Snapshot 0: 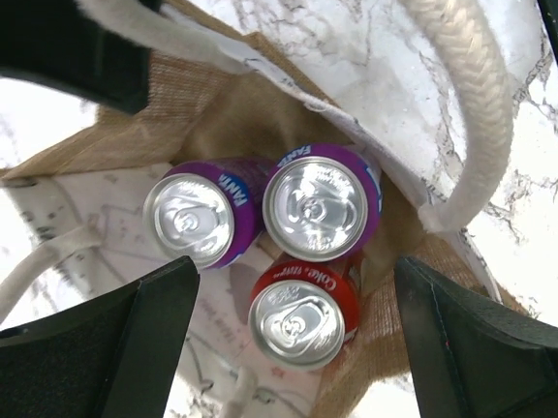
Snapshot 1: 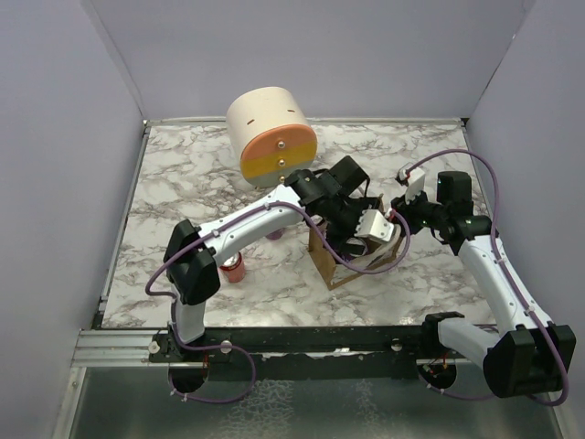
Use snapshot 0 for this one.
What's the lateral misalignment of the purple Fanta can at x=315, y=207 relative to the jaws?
Right 0.8 centimeters.
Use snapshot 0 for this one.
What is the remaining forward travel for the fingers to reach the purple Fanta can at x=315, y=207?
4.6 centimeters.
